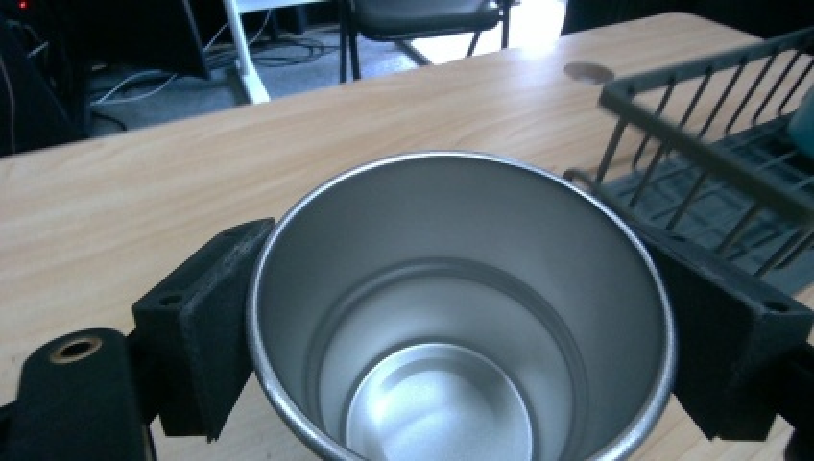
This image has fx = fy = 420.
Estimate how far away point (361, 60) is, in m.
1.732
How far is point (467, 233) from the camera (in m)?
0.101
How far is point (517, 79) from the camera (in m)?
0.402
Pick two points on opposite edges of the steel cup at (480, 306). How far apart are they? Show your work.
Real size ≈ 7.0 cm
Opposite edges: (248, 306), (669, 306)
Size in the image = 669 − 248 = 421 px
